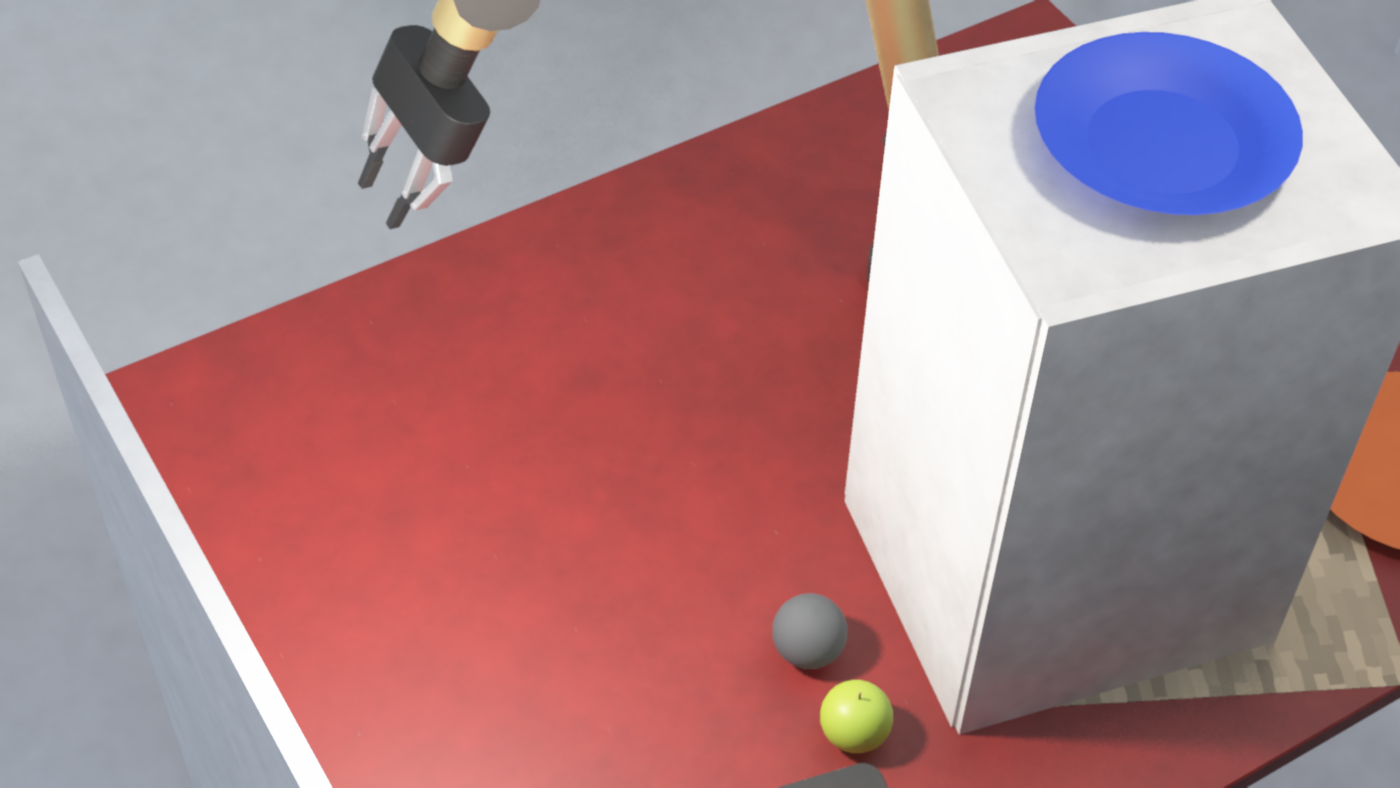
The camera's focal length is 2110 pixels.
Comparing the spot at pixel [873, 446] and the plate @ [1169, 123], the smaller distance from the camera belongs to the plate @ [1169, 123].
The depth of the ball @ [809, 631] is 1.84 m.
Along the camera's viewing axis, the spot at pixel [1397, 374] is 2.10 m out.
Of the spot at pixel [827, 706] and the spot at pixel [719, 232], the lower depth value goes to the spot at pixel [827, 706].
